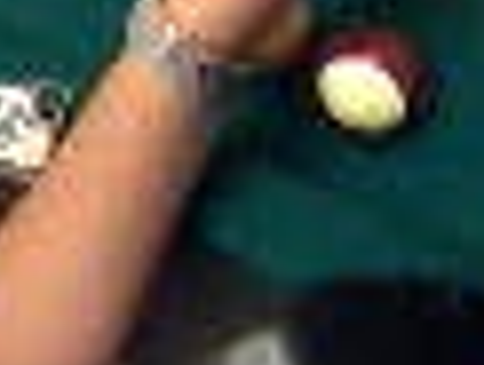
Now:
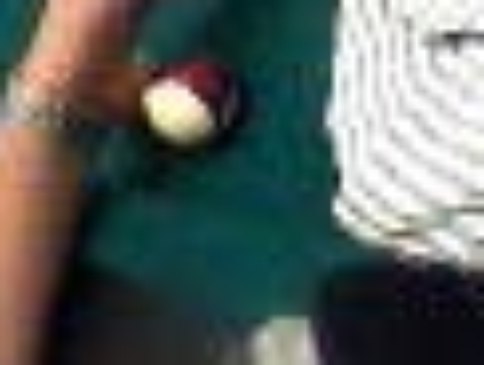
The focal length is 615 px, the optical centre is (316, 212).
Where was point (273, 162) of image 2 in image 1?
[459, 183]
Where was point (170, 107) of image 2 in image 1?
[362, 91]
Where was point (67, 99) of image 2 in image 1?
[234, 64]
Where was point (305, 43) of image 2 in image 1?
out of view
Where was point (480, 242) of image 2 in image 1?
out of view
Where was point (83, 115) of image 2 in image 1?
[247, 85]
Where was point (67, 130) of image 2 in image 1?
[223, 100]
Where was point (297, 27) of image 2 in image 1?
out of view
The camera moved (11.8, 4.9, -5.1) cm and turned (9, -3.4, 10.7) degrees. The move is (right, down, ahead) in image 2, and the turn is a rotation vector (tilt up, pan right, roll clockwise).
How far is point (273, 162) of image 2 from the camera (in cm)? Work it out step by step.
In image 1: (459, 183)
Lens distortion: small
With the camera's turn undone = (459, 183) rotated by (-9, 3.4, -10.7) degrees = (499, 250)
Shift in x = 499 - 273 = 226 px
Pixels from centre = 499 - 316 = 183 px
Depth = (focal length * move right - pixels from centre * move ahead) / shift = (615 * 11.8 - 183 * (-5.1)) / 226 = (7257 - (-933.3)) / 226 = 8190.3 / 226 = 36.2 cm
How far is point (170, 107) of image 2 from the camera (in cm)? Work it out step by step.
In image 1: (362, 91)
Lens distortion: small
With the camera's turn undone = (362, 91) rotated by (-9, 3.4, -10.7) degrees = (383, 179)
Shift in x = 383 - 170 = 213 px
Pixels from centre = 383 - 316 = 67 px
Depth = (focal length * move right - pixels from centre * move ahead) / shift = (615 * 11.8 - 67 * (-5.1)) / 213 = (7257 - (-341.7)) / 213 = 7598.7 / 213 = 35.7 cm
